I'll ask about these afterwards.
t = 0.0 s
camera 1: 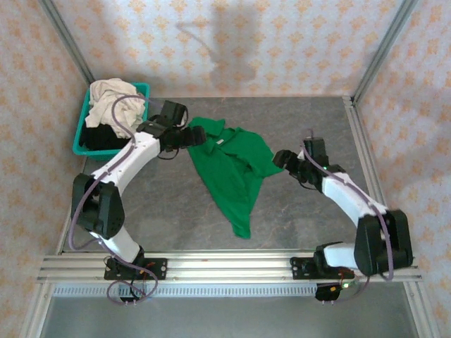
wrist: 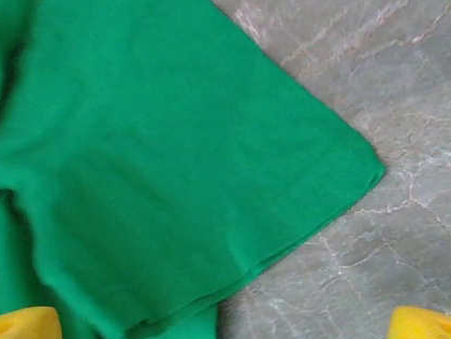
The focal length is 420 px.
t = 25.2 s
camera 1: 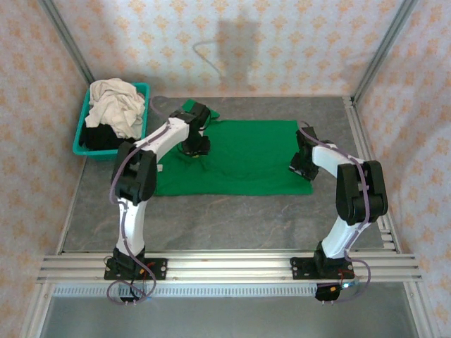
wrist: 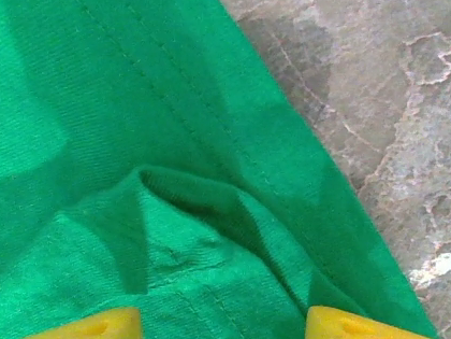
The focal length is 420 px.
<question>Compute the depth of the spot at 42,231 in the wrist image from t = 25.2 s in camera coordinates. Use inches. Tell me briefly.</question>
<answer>Roughly 4.0 in.</answer>
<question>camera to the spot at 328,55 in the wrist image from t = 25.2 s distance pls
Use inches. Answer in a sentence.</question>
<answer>I'd estimate 3.5 in.</answer>
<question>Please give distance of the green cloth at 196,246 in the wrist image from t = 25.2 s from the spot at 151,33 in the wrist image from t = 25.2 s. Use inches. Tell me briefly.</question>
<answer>Around 1.9 in.</answer>
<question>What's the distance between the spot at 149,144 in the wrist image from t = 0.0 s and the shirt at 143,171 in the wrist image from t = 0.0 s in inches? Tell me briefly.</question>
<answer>Somewhere around 0.6 in.</answer>
